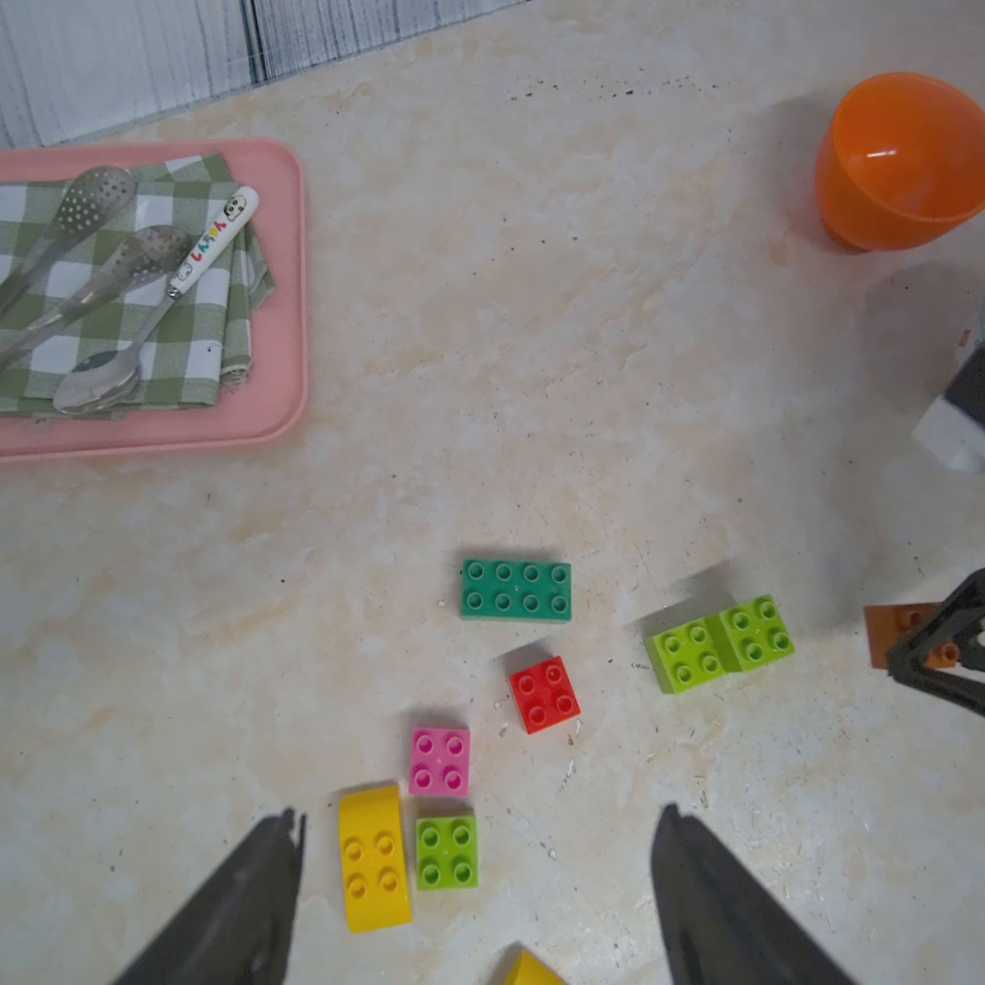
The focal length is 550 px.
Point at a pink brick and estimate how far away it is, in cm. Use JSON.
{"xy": [442, 747], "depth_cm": 29.2}
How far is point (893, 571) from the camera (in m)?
0.338
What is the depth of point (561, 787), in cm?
30.6
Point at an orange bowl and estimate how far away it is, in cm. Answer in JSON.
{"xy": [913, 162], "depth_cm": 37.5}
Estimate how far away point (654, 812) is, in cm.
30.4
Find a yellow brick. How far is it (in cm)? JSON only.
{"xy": [371, 812], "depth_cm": 28.6}
